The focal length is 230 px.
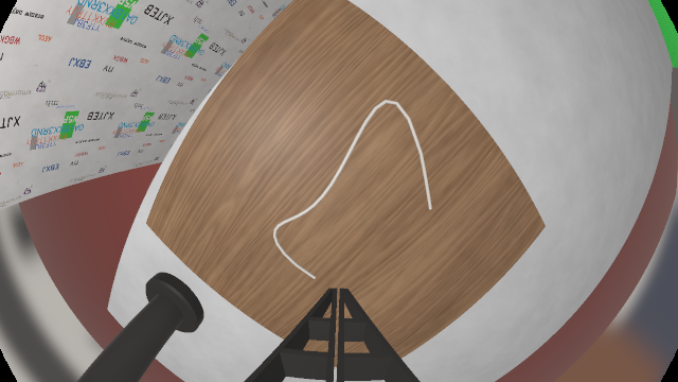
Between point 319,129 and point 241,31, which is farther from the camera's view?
point 241,31

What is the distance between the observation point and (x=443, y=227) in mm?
201

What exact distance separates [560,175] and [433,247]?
0.186 m

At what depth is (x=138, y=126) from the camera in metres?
0.487

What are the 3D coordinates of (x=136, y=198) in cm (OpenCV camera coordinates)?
(-115.3, 4.5, 96.9)

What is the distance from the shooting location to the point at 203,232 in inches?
8.23

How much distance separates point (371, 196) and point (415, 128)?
6.9 cm

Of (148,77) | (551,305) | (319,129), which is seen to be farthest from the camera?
(148,77)

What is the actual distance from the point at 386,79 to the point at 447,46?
0.226 ft

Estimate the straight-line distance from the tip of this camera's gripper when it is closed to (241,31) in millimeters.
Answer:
760

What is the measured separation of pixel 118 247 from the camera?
106.1 cm

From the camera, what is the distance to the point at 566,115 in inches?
6.61

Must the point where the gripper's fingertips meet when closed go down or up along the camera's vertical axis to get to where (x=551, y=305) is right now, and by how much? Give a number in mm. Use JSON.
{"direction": "down", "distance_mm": 141}

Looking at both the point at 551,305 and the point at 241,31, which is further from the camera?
the point at 241,31

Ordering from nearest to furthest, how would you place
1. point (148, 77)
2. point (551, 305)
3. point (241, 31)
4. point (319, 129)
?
point (319, 129), point (551, 305), point (148, 77), point (241, 31)

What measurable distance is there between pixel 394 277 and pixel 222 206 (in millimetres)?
180

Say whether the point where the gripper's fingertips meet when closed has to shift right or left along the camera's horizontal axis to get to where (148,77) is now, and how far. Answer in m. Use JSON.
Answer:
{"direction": "left", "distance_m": 0.475}

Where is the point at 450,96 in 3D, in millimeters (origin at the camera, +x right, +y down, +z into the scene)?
(96, -82, 173)

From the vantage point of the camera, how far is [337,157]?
0.620 feet

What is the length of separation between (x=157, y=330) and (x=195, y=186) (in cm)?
17.0

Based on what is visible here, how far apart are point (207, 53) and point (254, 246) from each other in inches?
24.53

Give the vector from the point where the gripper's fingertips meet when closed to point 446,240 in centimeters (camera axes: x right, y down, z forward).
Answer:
(10.4, 0.4, 11.3)

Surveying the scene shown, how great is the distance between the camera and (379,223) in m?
0.201

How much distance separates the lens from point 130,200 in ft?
3.188

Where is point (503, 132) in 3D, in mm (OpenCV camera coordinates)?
(157, -56, 178)

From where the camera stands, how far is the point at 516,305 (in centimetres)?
22.6
